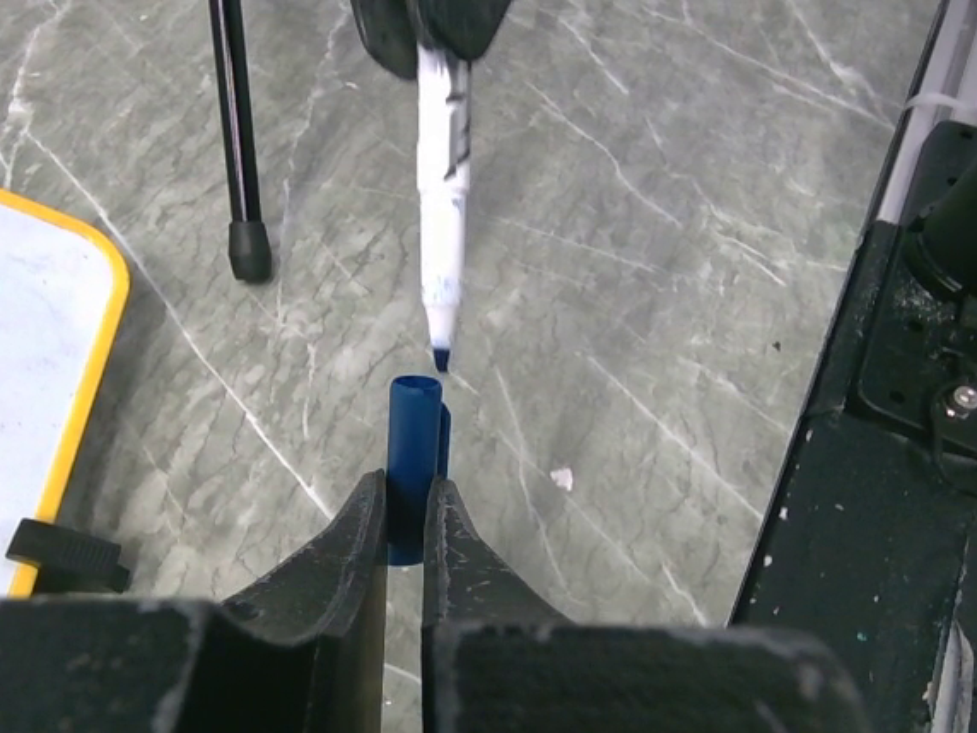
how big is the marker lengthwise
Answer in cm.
5.8

